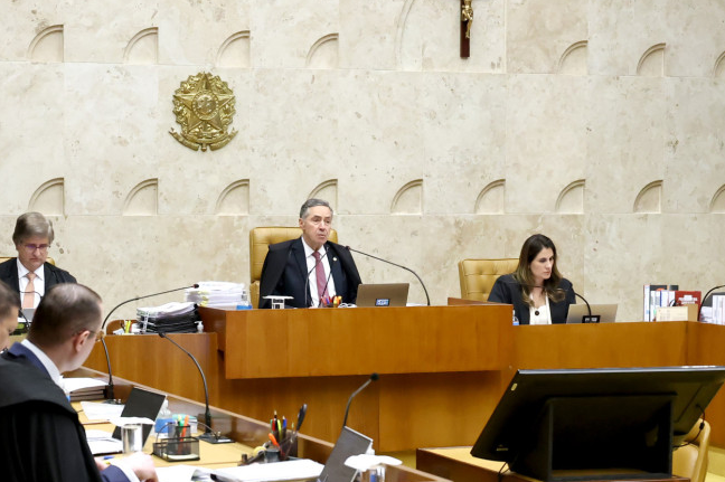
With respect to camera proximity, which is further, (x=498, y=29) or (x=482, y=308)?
(x=498, y=29)

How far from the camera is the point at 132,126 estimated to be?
825 centimetres

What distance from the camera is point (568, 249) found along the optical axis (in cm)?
933

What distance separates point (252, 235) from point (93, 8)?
83.2 inches

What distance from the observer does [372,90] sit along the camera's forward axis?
8.80 metres

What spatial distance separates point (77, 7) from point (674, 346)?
433 centimetres

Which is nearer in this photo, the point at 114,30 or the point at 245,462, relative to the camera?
the point at 245,462

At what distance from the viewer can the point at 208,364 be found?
6004mm

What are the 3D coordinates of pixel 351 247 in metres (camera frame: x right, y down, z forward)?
(-0.08, 0.05, 8.77)

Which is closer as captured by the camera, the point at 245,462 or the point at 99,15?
the point at 245,462

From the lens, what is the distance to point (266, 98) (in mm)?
8561

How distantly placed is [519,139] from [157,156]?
8.85 feet

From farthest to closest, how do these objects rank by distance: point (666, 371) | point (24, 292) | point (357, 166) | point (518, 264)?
point (357, 166) > point (518, 264) > point (24, 292) > point (666, 371)

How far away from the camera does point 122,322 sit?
20.2 feet

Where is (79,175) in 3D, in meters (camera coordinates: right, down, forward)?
(-1.87, -0.44, 8.14)

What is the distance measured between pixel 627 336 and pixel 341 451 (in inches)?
158

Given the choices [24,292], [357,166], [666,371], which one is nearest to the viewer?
[666,371]

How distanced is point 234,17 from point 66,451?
599 cm

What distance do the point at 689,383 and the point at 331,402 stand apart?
10.2 feet

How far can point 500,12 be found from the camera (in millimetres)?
9171

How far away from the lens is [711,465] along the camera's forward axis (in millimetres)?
6680

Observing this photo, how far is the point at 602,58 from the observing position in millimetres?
9446

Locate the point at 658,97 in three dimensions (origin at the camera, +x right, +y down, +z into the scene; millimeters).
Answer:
(2247, -1089, 9594)
